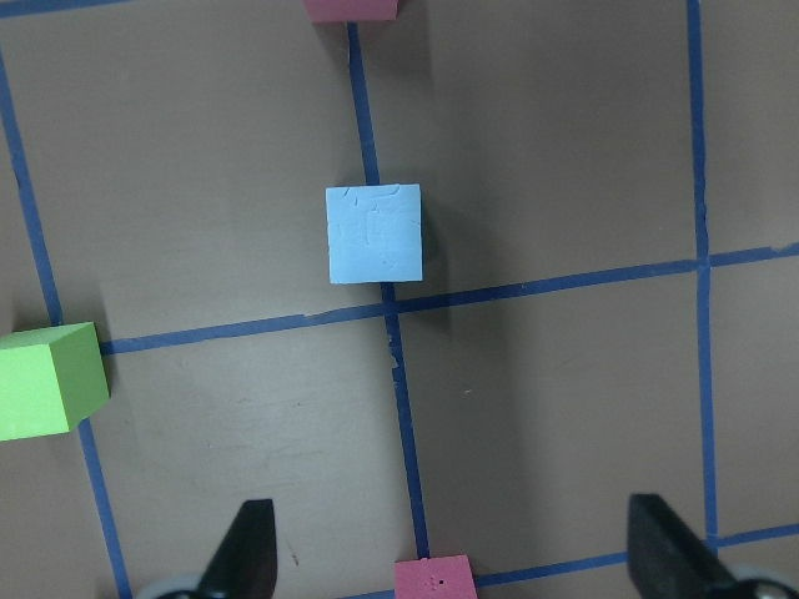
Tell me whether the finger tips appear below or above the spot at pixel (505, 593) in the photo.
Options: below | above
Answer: above
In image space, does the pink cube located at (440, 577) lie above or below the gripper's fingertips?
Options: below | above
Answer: below
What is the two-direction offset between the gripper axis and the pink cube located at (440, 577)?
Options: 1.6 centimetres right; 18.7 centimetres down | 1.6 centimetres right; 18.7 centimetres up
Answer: 1.6 centimetres right; 18.7 centimetres down
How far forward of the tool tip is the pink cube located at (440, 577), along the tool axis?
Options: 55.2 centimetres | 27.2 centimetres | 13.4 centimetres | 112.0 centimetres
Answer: 27.2 centimetres
